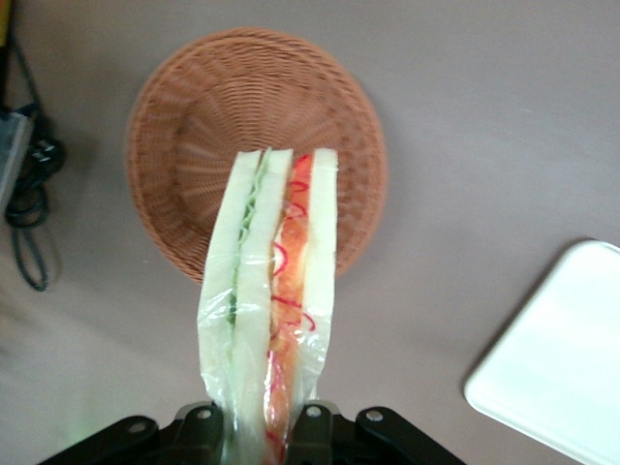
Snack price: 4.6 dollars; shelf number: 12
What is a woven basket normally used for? Holding or carrying things
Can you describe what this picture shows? A black gripper holds a clear-wrapped sandwich over a round wicker basket on a grey surface, with a white object to the right and a dark cable to the left.
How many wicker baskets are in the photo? One
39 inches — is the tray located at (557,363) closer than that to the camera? Yep.
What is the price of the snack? The snack costs 4.6 dollars.
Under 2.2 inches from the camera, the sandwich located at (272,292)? Nope.
